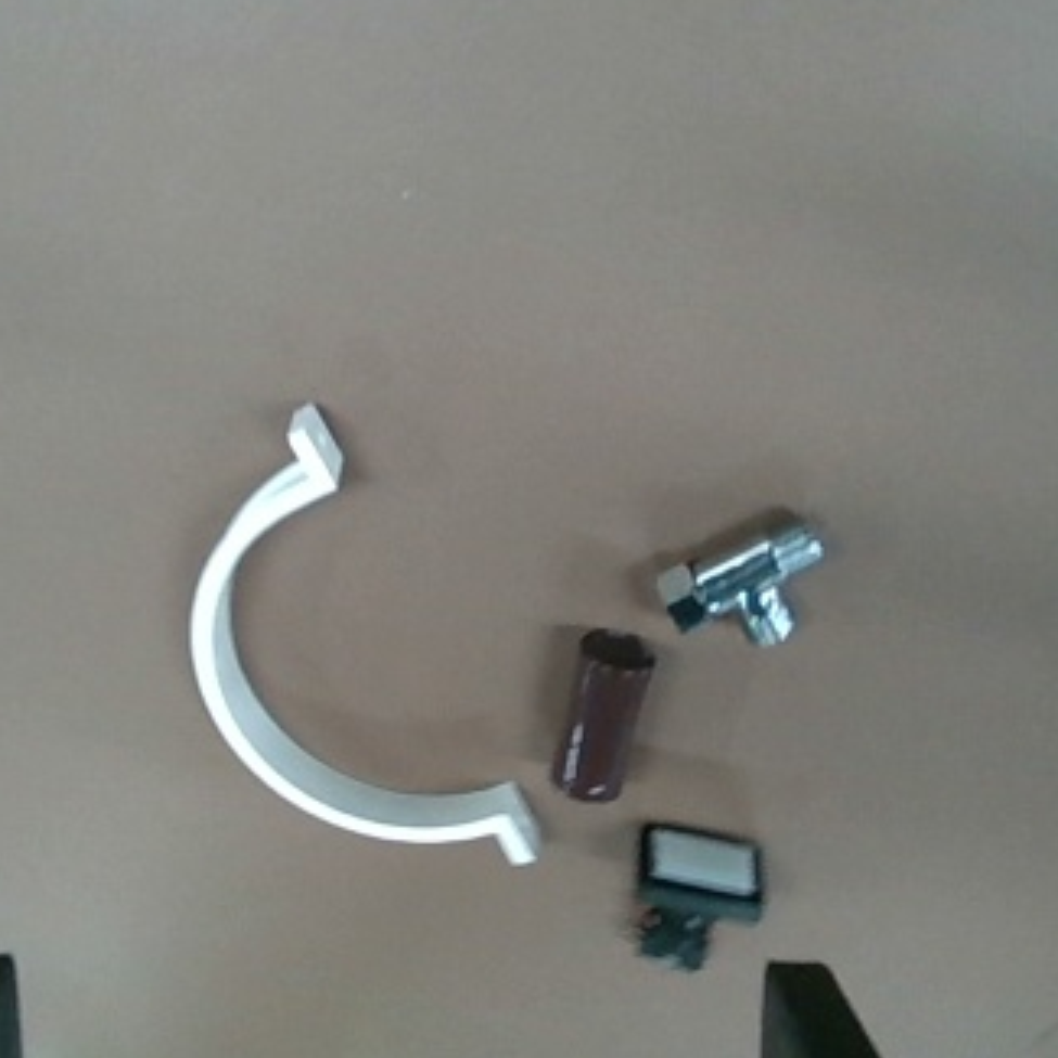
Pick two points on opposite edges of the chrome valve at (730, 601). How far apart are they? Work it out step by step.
True size ≈ 5.5 cm
Edge pixels: (679, 626), (821, 559)
Size in the image = √((821 − 679)² + (626 − 559)²) = 157 px
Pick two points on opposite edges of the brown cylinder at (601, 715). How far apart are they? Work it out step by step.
True size ≈ 6.4 cm
Edge pixels: (581, 797), (622, 636)
Size in the image = √((622 − 581)² + (797 − 636)²) = 166 px
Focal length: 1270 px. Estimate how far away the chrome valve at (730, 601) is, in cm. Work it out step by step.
Distance = focal length × true size / size in the image = 1270 × 5.5 / 157 = 44.5 cm
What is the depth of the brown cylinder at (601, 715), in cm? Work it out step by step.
Distance = focal length × true size / size in the image = 1270 × 6.4 / 166 = 49.0 cm
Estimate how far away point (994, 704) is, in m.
0.474
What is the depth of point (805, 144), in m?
0.402
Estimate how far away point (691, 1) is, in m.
0.389
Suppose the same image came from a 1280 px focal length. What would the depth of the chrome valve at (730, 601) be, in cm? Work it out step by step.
Distance = focal length × true size / size in the image = 1280 × 5.5 / 157 = 44.8 cm
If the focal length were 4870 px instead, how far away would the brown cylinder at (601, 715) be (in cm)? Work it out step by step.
Distance = focal length × true size / size in the image = 4870 × 6.4 / 166 = 187.8 cm
